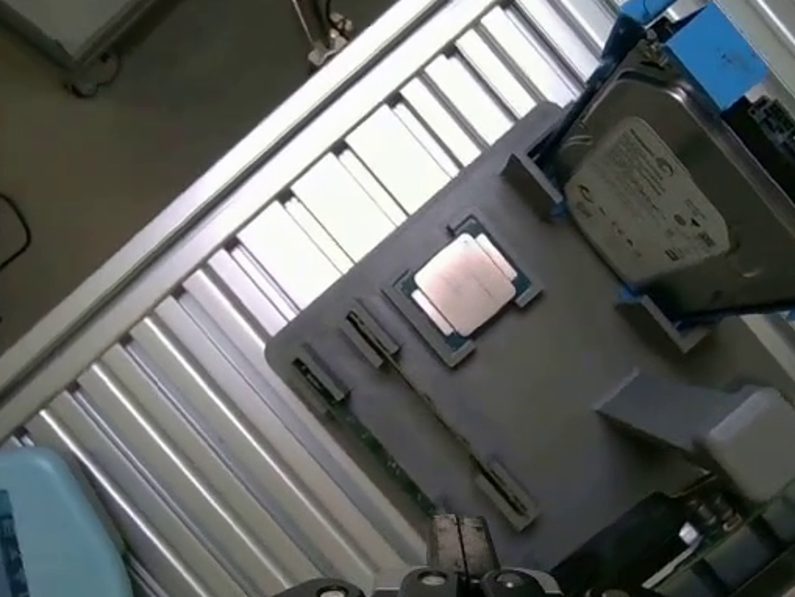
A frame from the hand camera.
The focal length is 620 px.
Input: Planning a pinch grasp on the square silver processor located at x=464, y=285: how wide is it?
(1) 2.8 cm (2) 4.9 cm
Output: 2
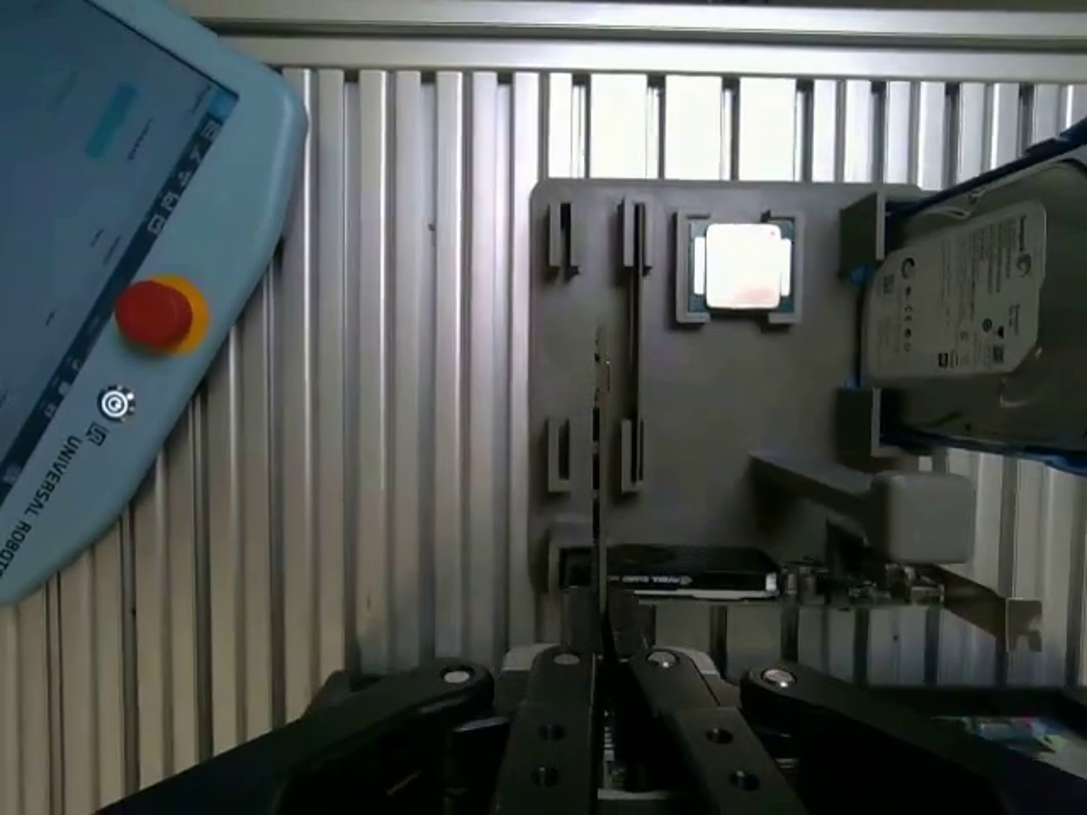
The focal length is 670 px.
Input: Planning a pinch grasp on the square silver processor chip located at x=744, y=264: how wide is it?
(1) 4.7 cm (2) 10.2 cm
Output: 1
